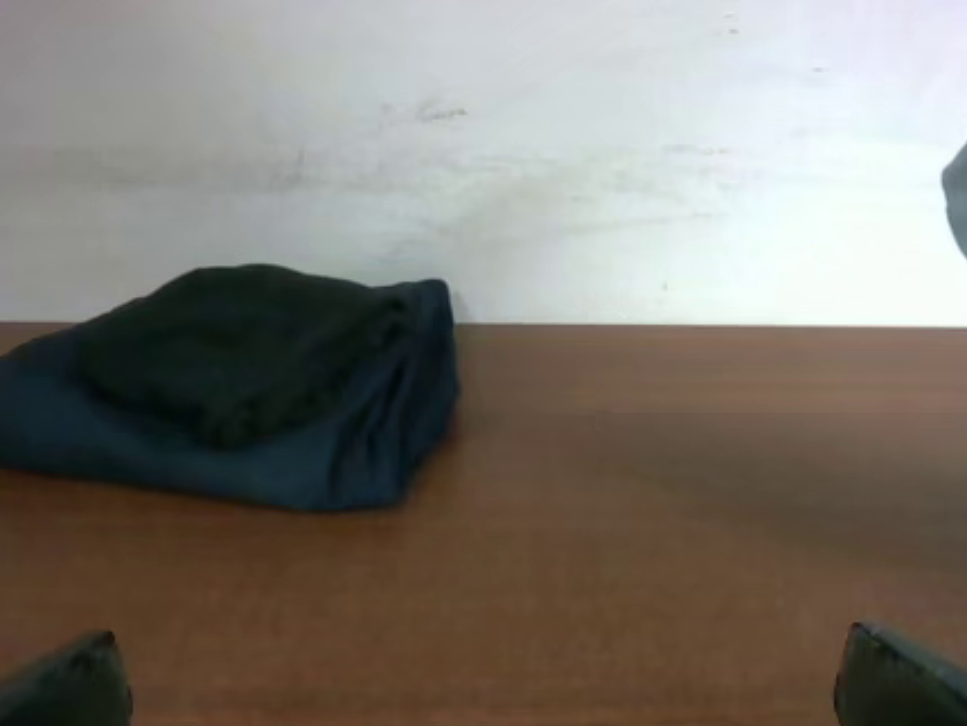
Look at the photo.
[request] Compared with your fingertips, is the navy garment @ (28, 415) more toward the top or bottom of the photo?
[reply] top
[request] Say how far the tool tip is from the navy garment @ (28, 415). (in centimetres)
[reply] 40.7
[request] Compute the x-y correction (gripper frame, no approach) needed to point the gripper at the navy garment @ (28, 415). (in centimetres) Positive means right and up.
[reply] (-25.9, -11.3)
